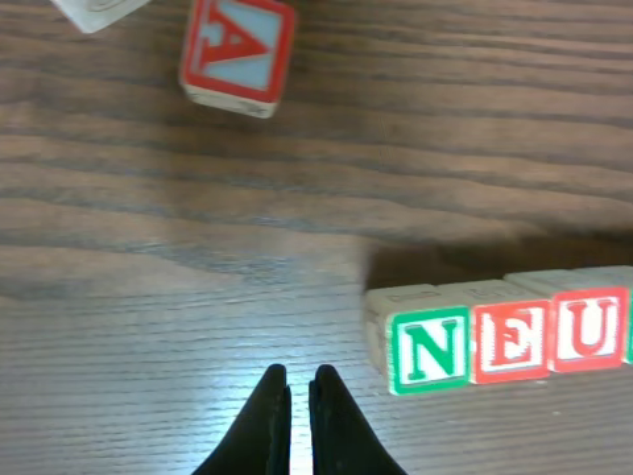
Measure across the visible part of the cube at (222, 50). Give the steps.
Physical span ≈ 3.0 cm
Endpoints: (185, 44), (287, 63)
Span in the image = √((287 - 185)² + (63 - 44)²) = 104 px
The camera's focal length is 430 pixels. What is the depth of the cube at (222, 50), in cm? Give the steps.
Distance = focal length × physical span / span in the image = 430 × 3.0 / 104 = 12.4 cm
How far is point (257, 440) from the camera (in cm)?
6.2
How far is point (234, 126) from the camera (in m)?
0.156
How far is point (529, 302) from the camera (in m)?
0.149
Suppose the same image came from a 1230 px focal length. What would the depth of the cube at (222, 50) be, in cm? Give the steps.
Distance = focal length × physical span / span in the image = 1230 × 3.0 / 104 = 35.5 cm
